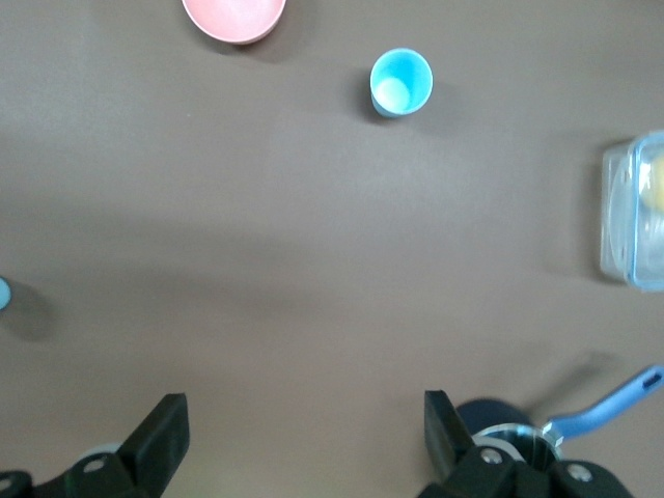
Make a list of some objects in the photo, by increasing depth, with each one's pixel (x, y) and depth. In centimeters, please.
- light blue object: [641, 377]; 52.5 cm
- clear plastic container: [632, 240]; 53.0 cm
- light blue object: [400, 79]; 54.5 cm
- light blue object: [5, 293]; 59.6 cm

